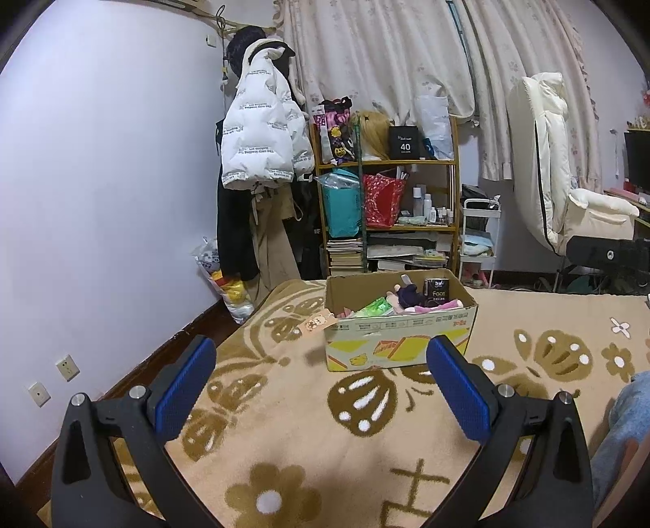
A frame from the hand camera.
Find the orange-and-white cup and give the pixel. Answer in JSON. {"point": null}
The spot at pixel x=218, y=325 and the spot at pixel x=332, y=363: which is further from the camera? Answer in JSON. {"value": "spot at pixel x=218, y=325"}
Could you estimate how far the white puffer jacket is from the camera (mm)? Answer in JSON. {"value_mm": 867}
